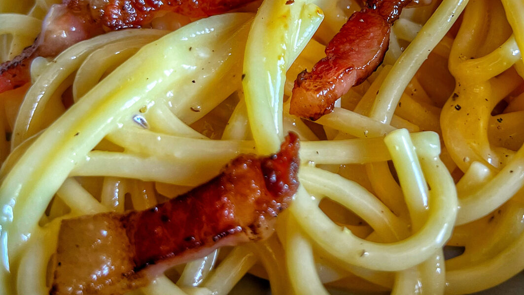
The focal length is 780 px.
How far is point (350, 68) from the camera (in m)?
0.098
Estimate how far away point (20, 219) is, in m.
0.091
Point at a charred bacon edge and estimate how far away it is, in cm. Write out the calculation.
Position in the image: (172, 228)
Edges: (52, 281), (296, 173)
Size in pixels = √((296 - 52)² + (281 - 173)²) = 267 px
Physical size ≈ 3.0 cm
Distance = focal length · physical size / size in pixels = 780 · 3.0 / 267 = 8.8 cm
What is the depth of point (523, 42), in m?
0.103
